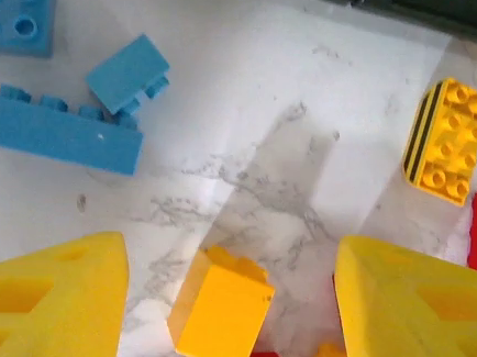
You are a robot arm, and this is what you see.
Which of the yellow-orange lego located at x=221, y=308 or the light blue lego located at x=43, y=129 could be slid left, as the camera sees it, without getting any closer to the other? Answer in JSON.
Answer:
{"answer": "the light blue lego"}
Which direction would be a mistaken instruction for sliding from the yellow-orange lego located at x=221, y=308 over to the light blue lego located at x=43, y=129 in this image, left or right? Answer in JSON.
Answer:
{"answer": "right"}
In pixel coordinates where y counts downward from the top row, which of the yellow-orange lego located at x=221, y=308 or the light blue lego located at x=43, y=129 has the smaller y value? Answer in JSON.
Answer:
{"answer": "the light blue lego"}
